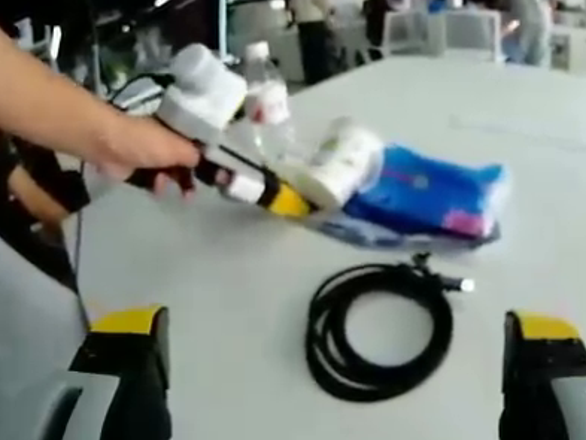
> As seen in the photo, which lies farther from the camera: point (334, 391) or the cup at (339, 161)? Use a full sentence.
Between point (334, 391) and the cup at (339, 161), the object deeper in the scene is the cup at (339, 161).
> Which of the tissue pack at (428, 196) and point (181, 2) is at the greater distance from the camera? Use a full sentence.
Of the two, the tissue pack at (428, 196) and point (181, 2), the farther is point (181, 2).
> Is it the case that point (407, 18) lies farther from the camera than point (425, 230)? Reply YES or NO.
YES
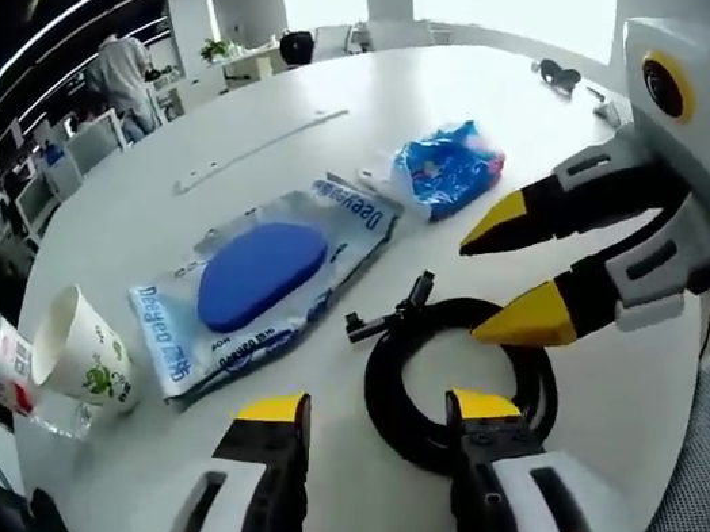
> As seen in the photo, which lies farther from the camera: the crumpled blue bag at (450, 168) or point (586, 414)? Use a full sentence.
Between the crumpled blue bag at (450, 168) and point (586, 414), the object deeper in the scene is the crumpled blue bag at (450, 168).
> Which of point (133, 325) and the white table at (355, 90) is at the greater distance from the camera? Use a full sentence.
Of the two, point (133, 325) and the white table at (355, 90), the farther is the white table at (355, 90).
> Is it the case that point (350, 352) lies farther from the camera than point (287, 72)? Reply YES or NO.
NO
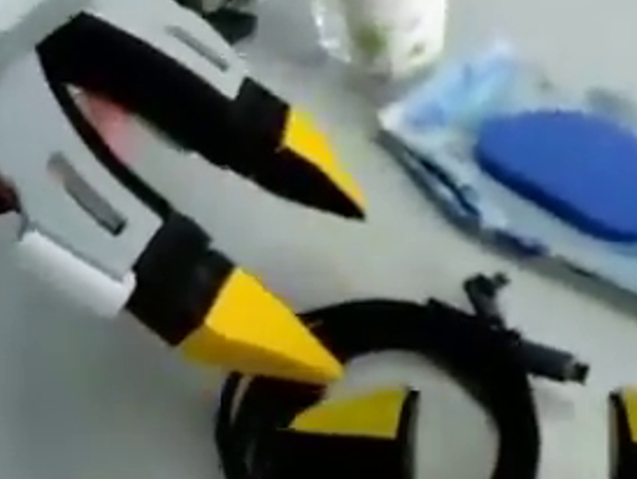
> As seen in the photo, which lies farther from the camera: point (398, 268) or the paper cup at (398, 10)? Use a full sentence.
Between point (398, 268) and the paper cup at (398, 10), the object deeper in the scene is the paper cup at (398, 10).
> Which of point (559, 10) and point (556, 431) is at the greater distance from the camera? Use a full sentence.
Of the two, point (559, 10) and point (556, 431), the farther is point (559, 10).
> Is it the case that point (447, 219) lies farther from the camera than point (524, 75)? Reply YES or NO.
NO
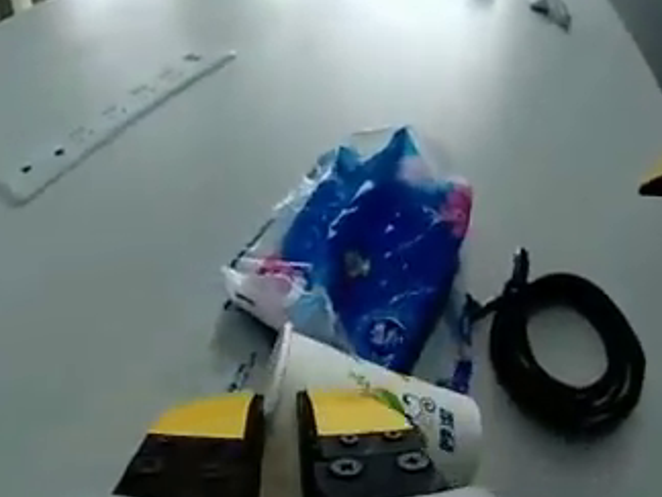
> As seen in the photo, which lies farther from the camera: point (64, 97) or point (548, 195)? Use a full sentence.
Between point (64, 97) and point (548, 195), the object deeper in the scene is point (64, 97).
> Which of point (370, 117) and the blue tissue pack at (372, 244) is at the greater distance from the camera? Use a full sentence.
Of the two, point (370, 117) and the blue tissue pack at (372, 244), the farther is point (370, 117).
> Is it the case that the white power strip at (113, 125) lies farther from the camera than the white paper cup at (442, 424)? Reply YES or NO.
YES
